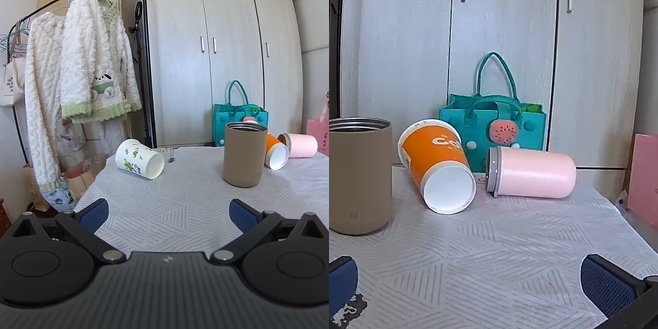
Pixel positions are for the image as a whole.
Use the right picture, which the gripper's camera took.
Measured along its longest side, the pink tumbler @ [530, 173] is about 11.6cm.
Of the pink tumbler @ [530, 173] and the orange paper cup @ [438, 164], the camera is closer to the orange paper cup.
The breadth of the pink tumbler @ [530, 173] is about 6.1cm.
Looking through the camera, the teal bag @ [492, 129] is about 92.7cm away.
